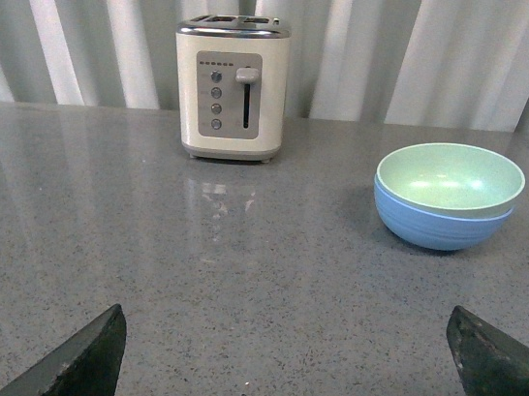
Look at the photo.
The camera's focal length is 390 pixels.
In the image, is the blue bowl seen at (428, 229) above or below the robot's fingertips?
Above

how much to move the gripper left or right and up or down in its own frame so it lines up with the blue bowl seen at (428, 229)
167 millimeters right, 109 millimeters down

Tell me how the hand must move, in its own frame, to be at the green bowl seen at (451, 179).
232 millimeters right, 97 millimeters down, 349 millimeters forward

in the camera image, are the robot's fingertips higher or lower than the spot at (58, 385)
Higher

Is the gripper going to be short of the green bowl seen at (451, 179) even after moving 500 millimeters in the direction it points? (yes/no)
No

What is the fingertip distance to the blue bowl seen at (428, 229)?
318 millimeters

